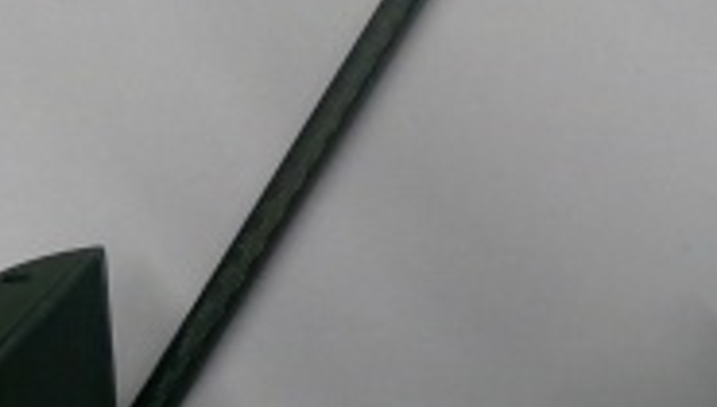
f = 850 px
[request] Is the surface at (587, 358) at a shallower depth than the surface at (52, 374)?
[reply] no
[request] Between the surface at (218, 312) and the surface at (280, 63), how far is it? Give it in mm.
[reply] around 37 mm
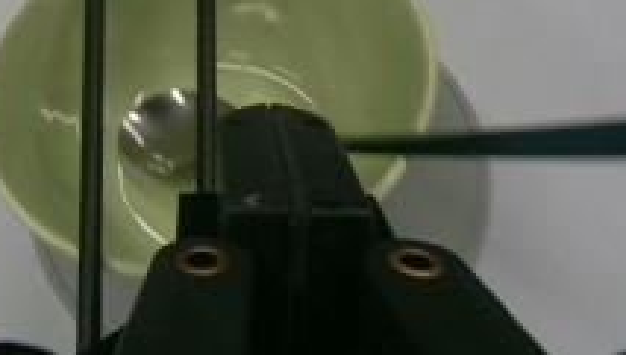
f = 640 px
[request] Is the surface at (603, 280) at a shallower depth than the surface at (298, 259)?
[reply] no
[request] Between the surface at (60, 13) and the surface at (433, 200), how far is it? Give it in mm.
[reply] around 136 mm
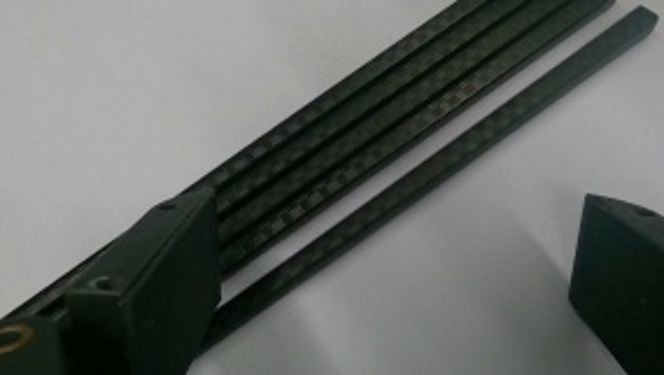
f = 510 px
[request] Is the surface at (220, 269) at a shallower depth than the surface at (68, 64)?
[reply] yes
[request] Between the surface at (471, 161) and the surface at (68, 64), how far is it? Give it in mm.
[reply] around 107 mm
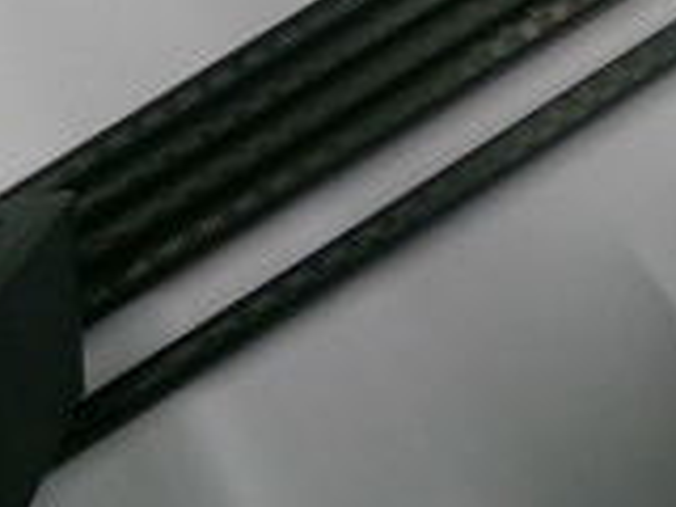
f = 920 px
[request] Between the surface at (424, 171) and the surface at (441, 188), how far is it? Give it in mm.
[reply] around 3 mm
